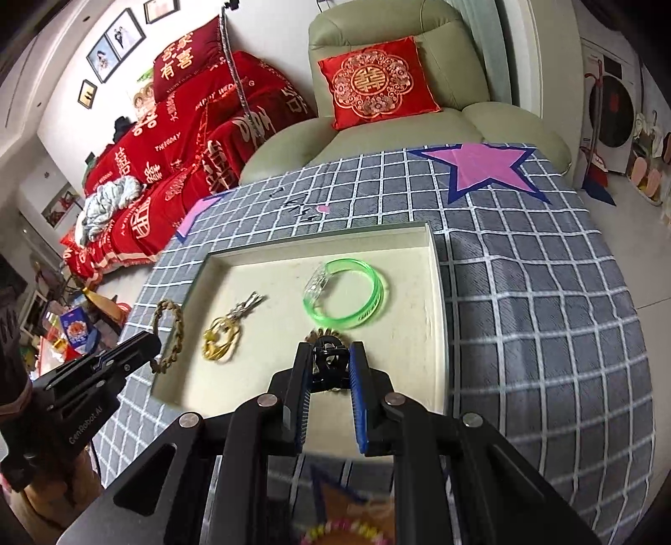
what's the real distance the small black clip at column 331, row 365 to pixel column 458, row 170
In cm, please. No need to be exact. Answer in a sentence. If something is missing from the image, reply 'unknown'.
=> The vector from the small black clip at column 331, row 365 to pixel column 458, row 170 has a length of 35 centimeters.
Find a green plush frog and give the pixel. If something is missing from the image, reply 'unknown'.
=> unknown
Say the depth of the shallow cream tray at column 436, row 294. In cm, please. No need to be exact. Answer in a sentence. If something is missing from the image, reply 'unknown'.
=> Measured from the camera, the shallow cream tray at column 436, row 294 is 20 centimeters away.
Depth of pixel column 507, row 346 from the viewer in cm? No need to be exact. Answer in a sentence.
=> The picture puts pixel column 507, row 346 at a depth of 17 centimeters.
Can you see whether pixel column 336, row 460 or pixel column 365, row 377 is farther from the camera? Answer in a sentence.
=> Of the pair pixel column 336, row 460 and pixel column 365, row 377, the one farther out is pixel column 336, row 460.
